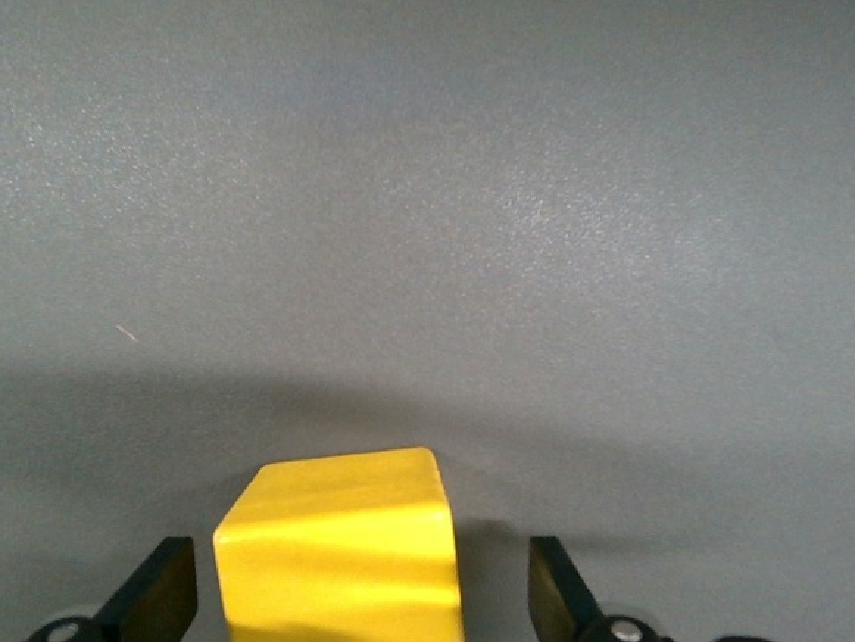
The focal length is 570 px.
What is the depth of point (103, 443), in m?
0.164
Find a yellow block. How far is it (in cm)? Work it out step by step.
Position in the image: (336, 551)
Edges: (224, 599), (457, 575)
Size in the image = sqrt((457 - 224)^2 + (599 - 575)^2) = 234 px
Real size ≈ 4.8 cm
Depth = focal length * real size / size in the image = 570 * 4.8 / 234 = 11.7 cm
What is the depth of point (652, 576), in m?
0.171
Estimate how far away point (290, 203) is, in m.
0.160
